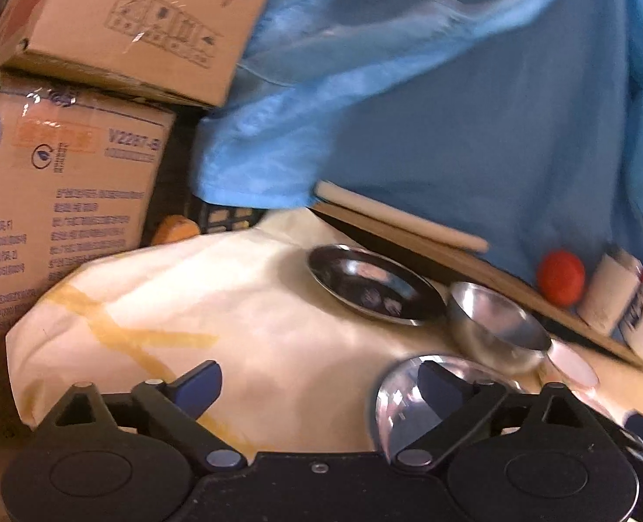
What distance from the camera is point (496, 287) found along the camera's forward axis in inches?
13.81

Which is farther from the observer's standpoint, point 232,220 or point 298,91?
point 232,220

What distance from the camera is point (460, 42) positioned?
0.268 metres

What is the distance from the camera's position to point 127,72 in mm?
142

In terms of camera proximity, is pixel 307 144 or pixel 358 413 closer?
pixel 358 413

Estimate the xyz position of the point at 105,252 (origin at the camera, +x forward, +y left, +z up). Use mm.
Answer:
(220, 173, 10)

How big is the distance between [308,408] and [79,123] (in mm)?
236

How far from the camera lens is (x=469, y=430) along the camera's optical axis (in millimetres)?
65

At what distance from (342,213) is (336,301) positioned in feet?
0.436

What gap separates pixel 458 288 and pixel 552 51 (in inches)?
15.09

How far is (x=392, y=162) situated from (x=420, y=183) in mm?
46

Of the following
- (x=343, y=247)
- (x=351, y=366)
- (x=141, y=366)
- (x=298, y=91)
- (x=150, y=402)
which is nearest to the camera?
(x=150, y=402)

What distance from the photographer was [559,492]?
36 millimetres

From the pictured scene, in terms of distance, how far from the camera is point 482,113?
0.364 meters

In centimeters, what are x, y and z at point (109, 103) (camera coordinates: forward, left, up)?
(17.2, 14.6, 11.3)

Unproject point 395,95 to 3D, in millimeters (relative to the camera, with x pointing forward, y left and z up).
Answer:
(366, -92, 210)

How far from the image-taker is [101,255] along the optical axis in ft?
0.713

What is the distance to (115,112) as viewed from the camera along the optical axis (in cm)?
18.1

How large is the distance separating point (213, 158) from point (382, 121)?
0.720 ft

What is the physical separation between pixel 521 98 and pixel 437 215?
214mm

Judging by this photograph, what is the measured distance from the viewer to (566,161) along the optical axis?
0.329 m

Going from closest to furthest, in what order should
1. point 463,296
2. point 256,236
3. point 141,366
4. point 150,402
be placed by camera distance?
point 150,402, point 141,366, point 463,296, point 256,236

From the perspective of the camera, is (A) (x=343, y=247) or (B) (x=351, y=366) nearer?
(B) (x=351, y=366)
